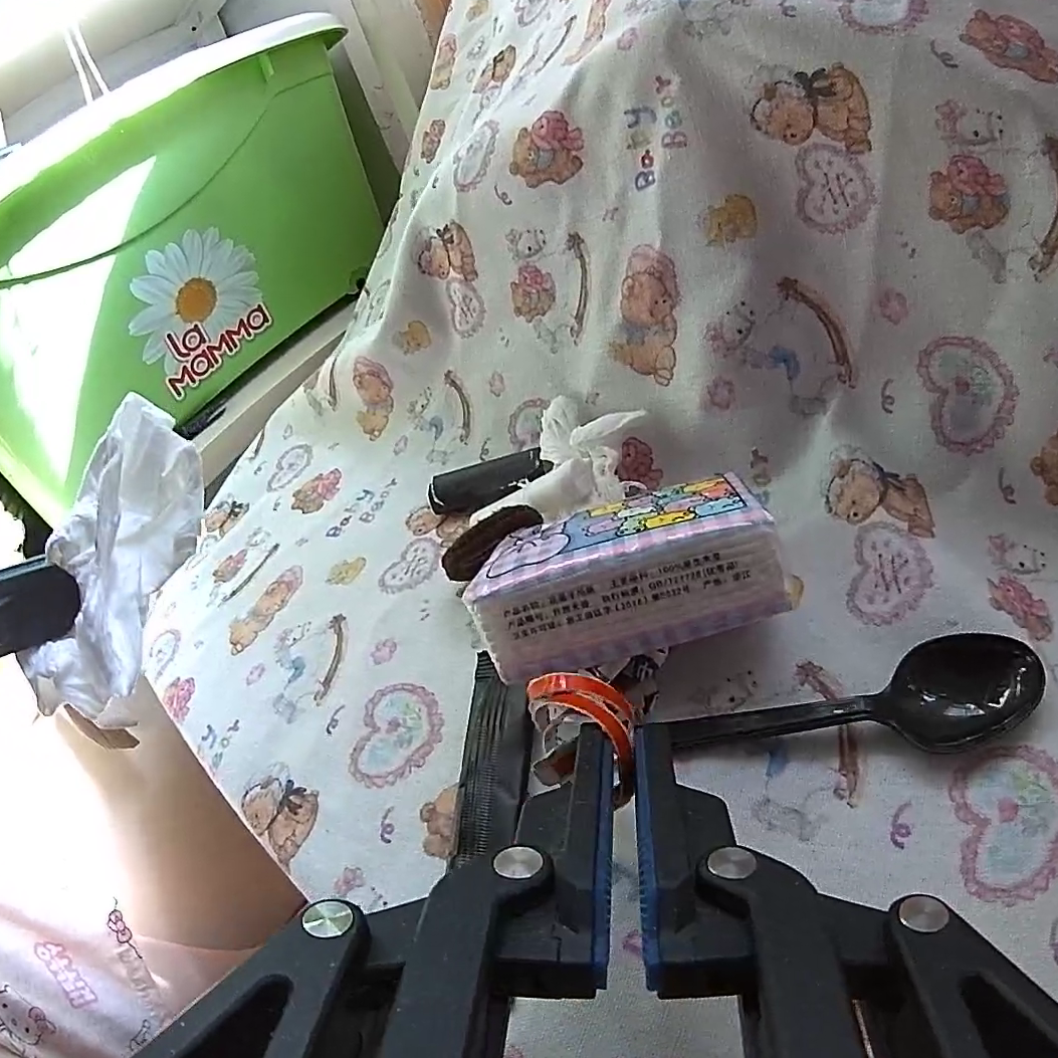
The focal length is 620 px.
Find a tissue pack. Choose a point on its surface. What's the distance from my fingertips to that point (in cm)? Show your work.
Where the fingertips would meet: pixel (626, 751), depth ≈ 12.9 cm
Tissue pack: pixel (680, 564), depth ≈ 13.6 cm
Ahead = object depth - fingertip depth = 13.6 - 12.9 = 0.7 cm
Right of the fingertips ≈ 1.2 cm
Down from the fingertips ≈ -4.0 cm
Total distance = sqrt(ahead^2 + right^2 + down^2) = sqrt(0.7^2 + 1.2^2 + (-4.0)^2) = 4.2 cm
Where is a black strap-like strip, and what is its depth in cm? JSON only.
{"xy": [496, 759], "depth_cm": 15.4}
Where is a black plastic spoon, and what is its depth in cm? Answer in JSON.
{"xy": [960, 691], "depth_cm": 12.5}
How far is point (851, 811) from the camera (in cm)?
12.5
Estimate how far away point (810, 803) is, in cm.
12.9
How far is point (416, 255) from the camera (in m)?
0.245
